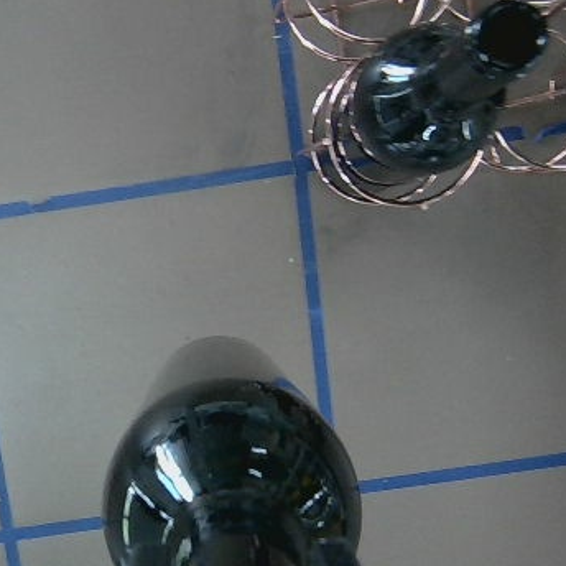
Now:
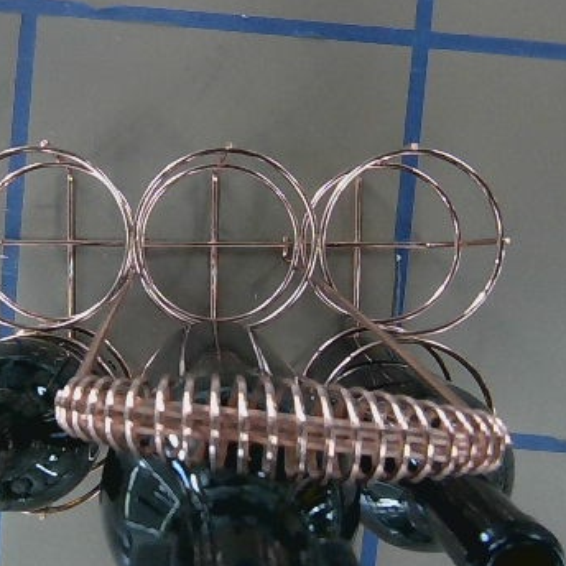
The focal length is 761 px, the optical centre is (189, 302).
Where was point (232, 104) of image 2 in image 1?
out of view
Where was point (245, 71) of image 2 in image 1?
out of view
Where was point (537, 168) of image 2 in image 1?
out of view
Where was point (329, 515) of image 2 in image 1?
on the gripper
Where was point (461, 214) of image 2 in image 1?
out of view
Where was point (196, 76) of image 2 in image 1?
out of view
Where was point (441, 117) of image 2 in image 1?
out of view
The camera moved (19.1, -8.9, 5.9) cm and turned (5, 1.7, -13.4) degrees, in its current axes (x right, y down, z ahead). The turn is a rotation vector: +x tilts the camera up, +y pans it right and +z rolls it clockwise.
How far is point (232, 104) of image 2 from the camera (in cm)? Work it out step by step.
Match in image 1: out of view, so can't triangulate
Depth ~ 46.1 cm
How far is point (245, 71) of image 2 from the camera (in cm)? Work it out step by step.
Match in image 1: out of view, so can't triangulate
Depth ~ 46.0 cm
